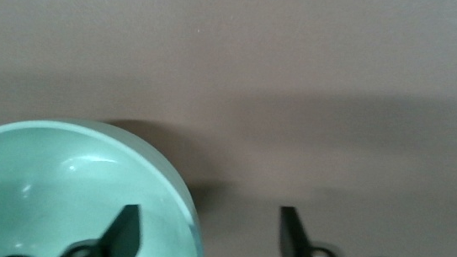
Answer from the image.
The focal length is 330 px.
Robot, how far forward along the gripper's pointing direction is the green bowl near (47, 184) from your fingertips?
about 2.9 cm
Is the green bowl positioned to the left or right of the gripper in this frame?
left
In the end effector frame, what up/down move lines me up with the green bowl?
up: 0.7 cm
